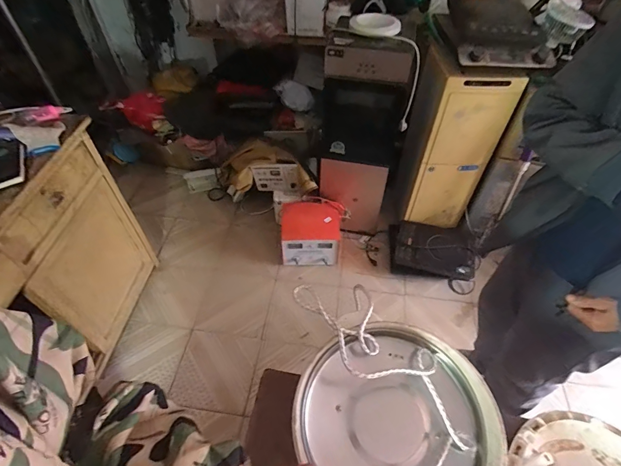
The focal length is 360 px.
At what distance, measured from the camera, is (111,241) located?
1224 mm

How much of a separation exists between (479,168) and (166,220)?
4.614ft

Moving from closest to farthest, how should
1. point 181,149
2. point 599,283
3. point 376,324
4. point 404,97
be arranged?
point 376,324 → point 599,283 → point 404,97 → point 181,149

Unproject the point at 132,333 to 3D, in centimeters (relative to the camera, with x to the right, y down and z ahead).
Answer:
(-70.8, 39.8, 144.4)

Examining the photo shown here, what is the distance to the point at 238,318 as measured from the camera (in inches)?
59.32

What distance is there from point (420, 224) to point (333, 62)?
86.9 cm

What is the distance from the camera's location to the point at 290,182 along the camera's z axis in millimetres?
1584

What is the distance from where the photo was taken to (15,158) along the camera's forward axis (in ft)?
3.07

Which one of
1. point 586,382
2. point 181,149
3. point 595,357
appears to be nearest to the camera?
point 595,357

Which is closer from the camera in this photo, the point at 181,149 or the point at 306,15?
the point at 306,15

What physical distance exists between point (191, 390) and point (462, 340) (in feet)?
3.45

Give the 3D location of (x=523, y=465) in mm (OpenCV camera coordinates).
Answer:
(302, 330, 515)

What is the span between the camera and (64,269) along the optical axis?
1076 mm

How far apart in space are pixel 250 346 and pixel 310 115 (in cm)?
108.2

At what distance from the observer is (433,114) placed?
4.418 feet

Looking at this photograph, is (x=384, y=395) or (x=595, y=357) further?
(x=595, y=357)

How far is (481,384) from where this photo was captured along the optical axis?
1.467 ft

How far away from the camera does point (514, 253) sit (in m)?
0.97

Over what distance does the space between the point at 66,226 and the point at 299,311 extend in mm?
879

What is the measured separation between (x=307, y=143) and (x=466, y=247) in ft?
2.77

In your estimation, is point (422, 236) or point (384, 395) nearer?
point (384, 395)

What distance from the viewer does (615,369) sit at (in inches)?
54.75

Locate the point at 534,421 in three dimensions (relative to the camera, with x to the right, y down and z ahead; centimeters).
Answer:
(33.9, 28.5, 54.8)
